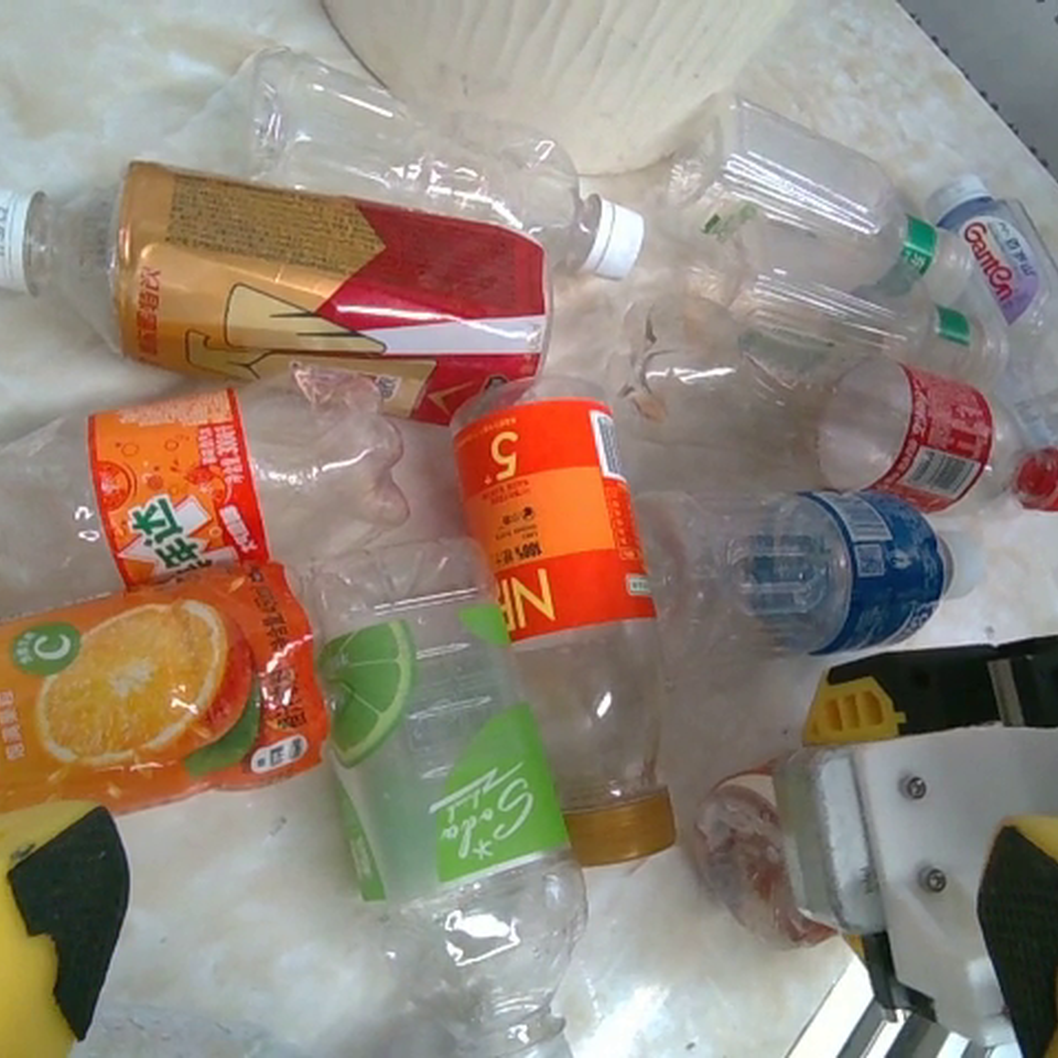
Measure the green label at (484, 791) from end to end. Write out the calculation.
Physical size ≈ 3.4 cm
Edges: (470, 741), (505, 863)
Size in pixels = √((505 − 470)² + (863 − 741)²) = 127 px
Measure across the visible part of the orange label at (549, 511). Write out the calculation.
Physical size ≈ 7.4 cm
Edges: (527, 407), (574, 627)
Size in pixels = √((574 − 527)² + (627 − 407)²) = 225 px
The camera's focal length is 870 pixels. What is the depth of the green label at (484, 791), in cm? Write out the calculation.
Distance = focal length × physical size / size in pixels = 870 × 3.4 / 127 = 23.3 cm
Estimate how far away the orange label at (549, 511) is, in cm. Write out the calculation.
Distance = focal length × physical size / size in pixels = 870 × 7.4 / 225 = 28.6 cm
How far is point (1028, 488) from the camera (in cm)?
42.5
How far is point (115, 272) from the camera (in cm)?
25.7
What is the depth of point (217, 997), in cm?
24.4
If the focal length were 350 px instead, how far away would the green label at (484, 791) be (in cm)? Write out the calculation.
Distance = focal length × physical size / size in pixels = 350 × 3.4 / 127 = 9.4 cm
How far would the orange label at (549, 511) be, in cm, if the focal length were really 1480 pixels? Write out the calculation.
Distance = focal length × physical size / size in pixels = 1480 × 7.4 / 225 = 48.7 cm
